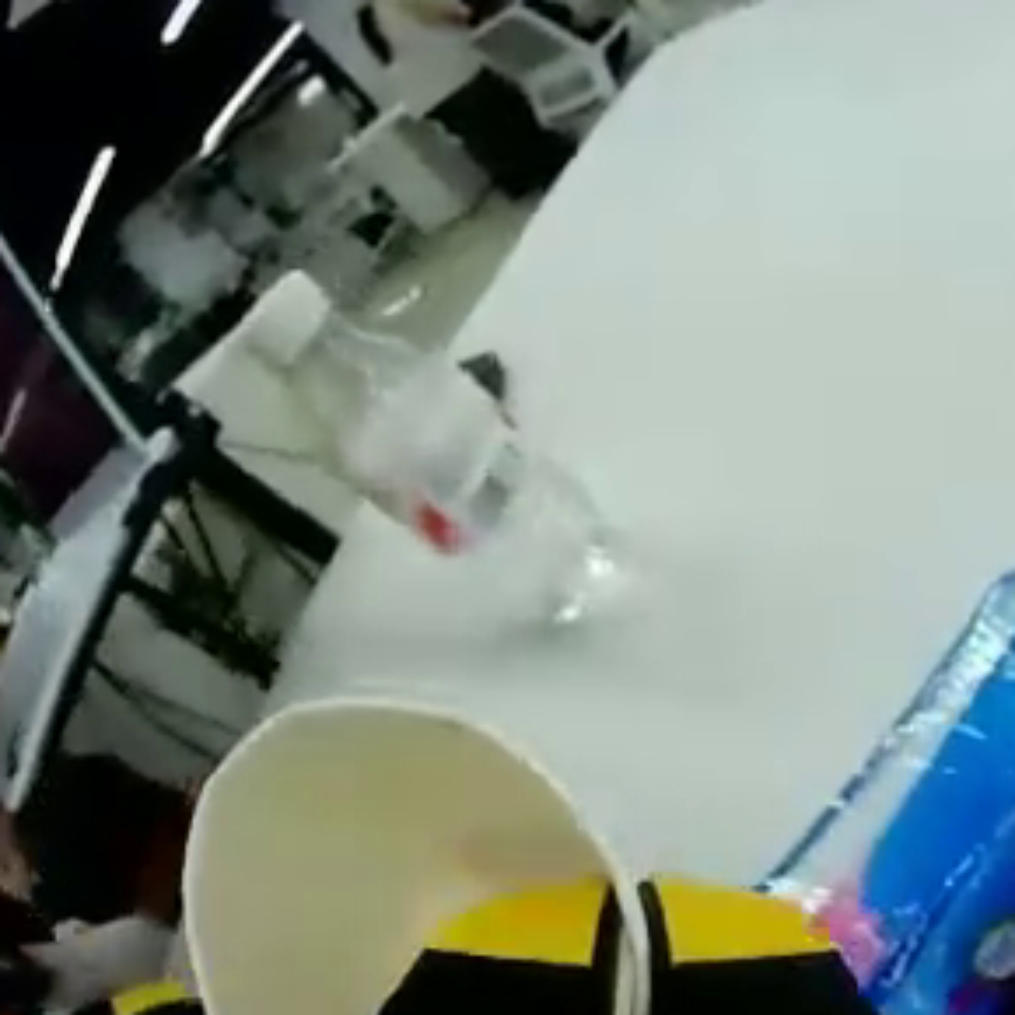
If this picture were rotated 90 degrees counterclockwise, which of the bottle at (418, 432) or the paper cup at (355, 824) would be further left? Answer: the bottle
When the paper cup at (355, 824) is dragged toward the photo's centre, which side of it leads, left or right? Answer: right
Suppose a haze effect is added that grows stronger toward the top of the picture; which of the bottle at (418, 432) or the paper cup at (355, 824) looks hazier? Answer: the bottle
